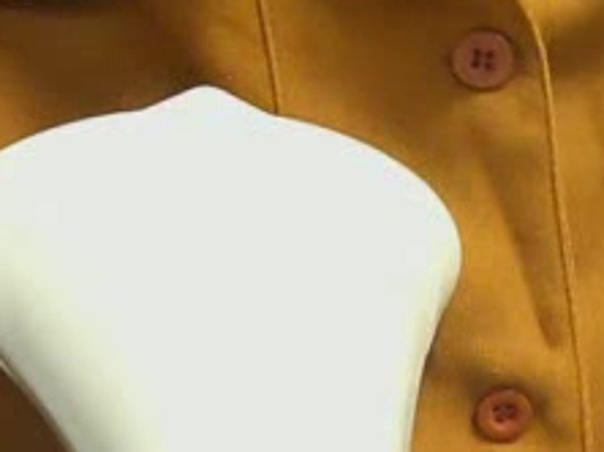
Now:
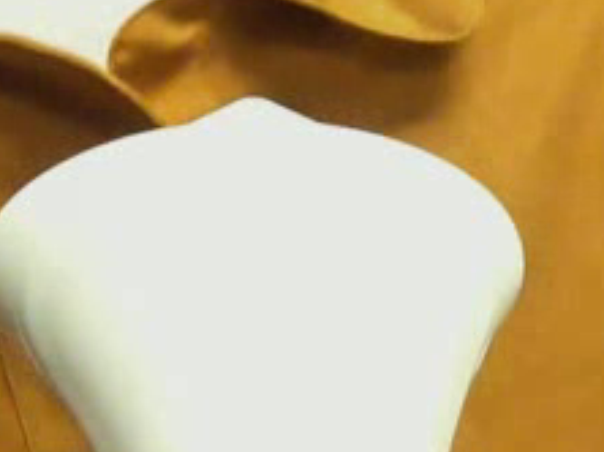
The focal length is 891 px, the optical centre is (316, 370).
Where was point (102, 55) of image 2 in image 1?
out of view
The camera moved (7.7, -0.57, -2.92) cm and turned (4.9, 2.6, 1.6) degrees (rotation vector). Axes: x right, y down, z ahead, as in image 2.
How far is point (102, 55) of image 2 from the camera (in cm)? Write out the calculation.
Match in image 1: out of view, so can't triangulate
Depth ~ 22.9 cm
